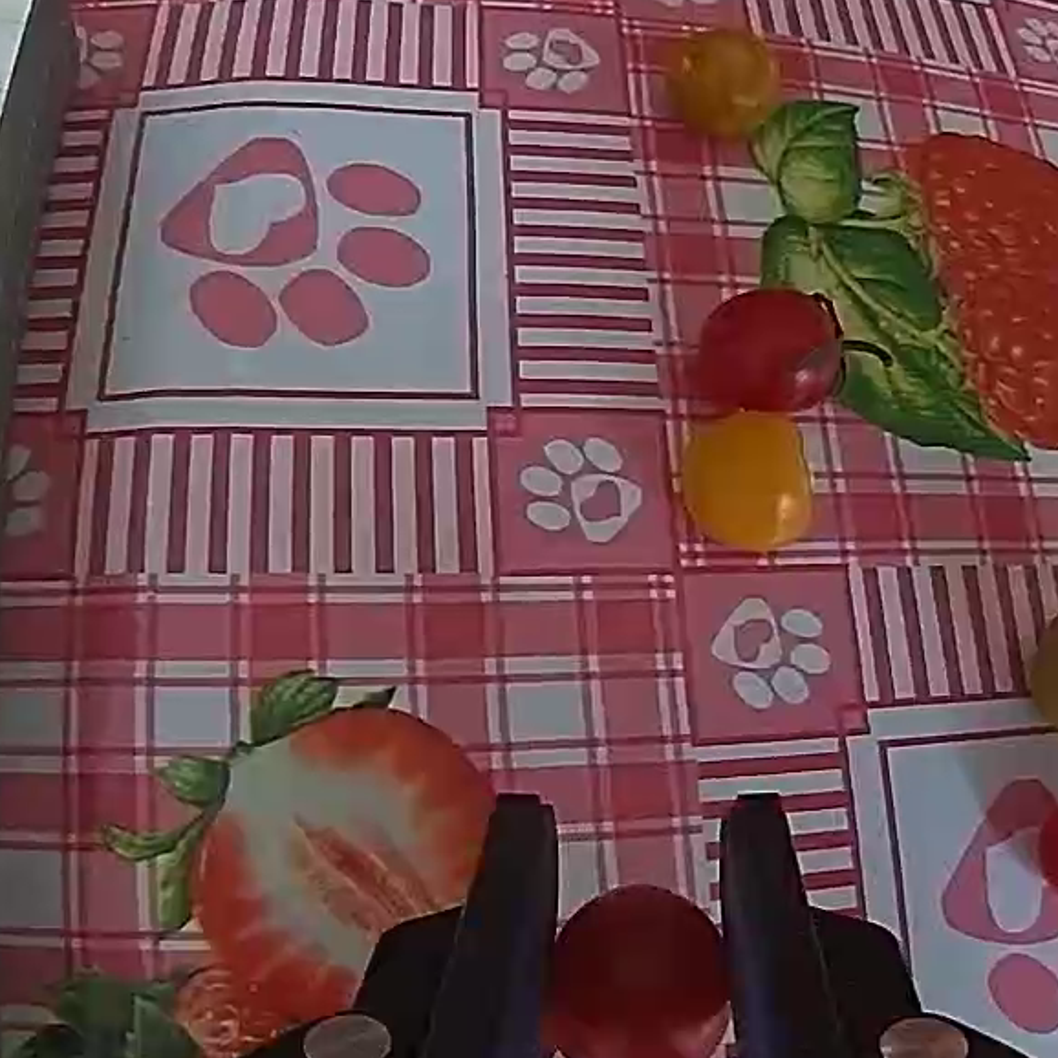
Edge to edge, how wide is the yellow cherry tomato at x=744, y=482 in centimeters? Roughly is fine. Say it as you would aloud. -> Two centimetres.
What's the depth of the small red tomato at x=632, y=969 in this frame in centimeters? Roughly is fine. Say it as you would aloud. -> Eleven centimetres.
